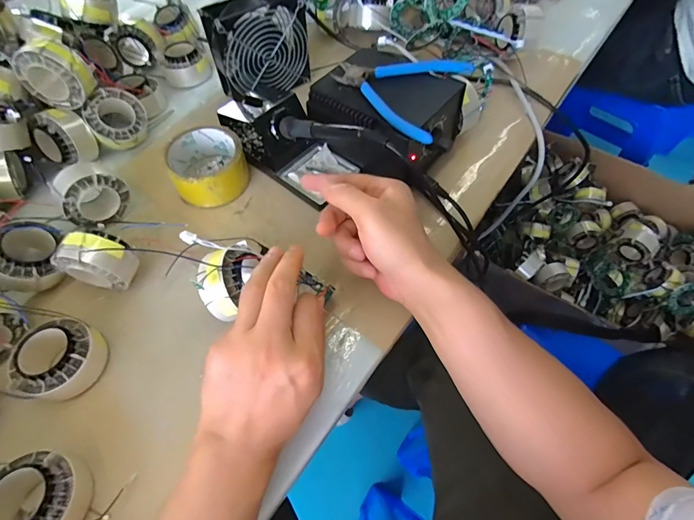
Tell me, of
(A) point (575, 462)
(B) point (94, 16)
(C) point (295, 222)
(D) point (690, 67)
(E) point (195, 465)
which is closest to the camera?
(E) point (195, 465)

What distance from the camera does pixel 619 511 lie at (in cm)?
29.2

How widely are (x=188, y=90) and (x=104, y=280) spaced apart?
333mm

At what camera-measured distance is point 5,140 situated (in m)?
0.41

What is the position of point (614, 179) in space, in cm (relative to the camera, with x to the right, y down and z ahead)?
(67.3, -20.3, 96.5)

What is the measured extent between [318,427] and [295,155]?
0.949 ft

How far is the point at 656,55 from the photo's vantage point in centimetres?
87.4

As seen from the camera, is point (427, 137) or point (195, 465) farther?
point (427, 137)

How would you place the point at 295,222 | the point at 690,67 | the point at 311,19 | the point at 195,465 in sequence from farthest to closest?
the point at 690,67, the point at 311,19, the point at 295,222, the point at 195,465

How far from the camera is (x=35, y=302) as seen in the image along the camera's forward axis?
0.38 meters

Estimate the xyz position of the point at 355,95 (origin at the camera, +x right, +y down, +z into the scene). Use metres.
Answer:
(0.009, -0.175, 0.407)

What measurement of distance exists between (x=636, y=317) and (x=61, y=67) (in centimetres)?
104.1

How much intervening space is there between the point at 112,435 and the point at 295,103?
37.1 cm

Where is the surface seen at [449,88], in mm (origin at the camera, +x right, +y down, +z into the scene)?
(110, -183, 409)

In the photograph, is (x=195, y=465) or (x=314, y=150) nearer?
(x=195, y=465)

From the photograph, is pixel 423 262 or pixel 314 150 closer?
pixel 423 262

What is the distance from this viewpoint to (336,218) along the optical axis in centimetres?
34.5

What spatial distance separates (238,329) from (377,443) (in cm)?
85.1

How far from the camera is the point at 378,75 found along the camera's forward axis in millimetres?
417

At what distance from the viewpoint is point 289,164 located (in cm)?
45.1

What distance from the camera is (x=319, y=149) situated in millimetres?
461

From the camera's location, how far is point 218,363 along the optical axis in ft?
0.89

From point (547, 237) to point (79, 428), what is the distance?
0.89 metres
